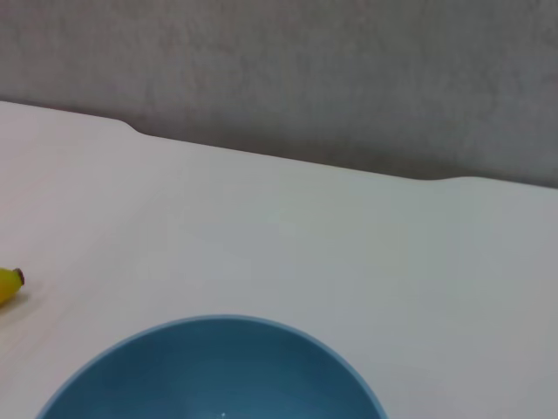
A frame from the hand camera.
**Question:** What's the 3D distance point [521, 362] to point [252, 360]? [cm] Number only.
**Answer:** 17.2

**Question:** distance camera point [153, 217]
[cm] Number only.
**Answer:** 47.6

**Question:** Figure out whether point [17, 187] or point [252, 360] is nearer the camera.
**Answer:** point [252, 360]

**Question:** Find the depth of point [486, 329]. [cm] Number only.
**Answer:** 35.8

